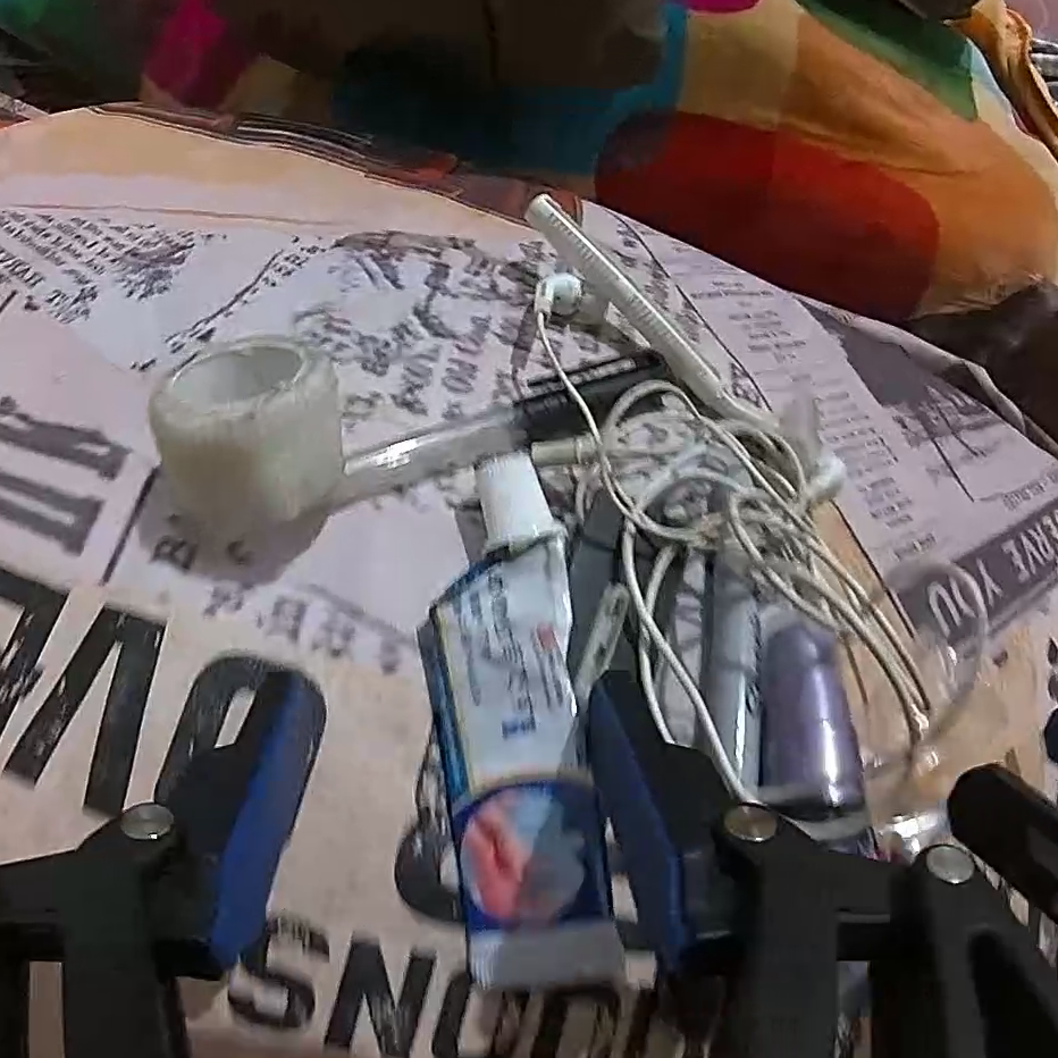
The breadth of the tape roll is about 3.7 cm.
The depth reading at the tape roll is 12.3 cm.
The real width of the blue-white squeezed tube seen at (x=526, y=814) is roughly 2.7 cm.
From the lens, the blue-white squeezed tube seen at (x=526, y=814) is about 11.5 cm away.
